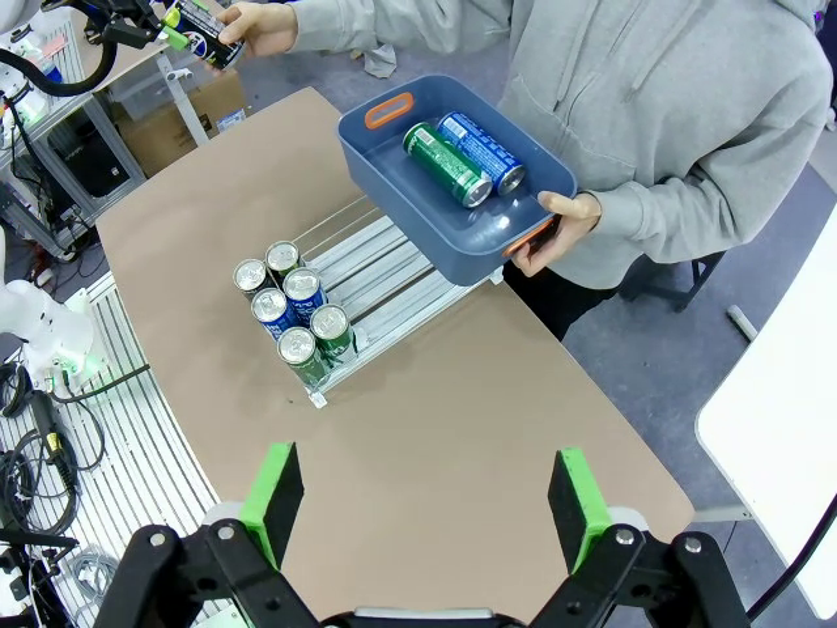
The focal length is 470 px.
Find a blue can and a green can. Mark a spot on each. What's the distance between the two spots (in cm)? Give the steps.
Blue can: pixel (458, 127), depth ≈ 60.6 cm
Green can: pixel (449, 166), depth ≈ 58.7 cm
Offset across the image ≈ 6.7 cm
Depth offset = 60.6 − 58.7 = 1.9 cm
Straight-line distance = √(offset across the image² + depth offset²) = √(6.7² + 1.9²) = 7.0 cm
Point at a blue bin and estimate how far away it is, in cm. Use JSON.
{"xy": [390, 114], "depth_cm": 62.6}
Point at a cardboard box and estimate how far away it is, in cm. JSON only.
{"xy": [158, 138], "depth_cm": 179.4}
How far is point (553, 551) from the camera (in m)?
0.637
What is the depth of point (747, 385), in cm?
73.3
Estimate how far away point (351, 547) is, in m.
0.643
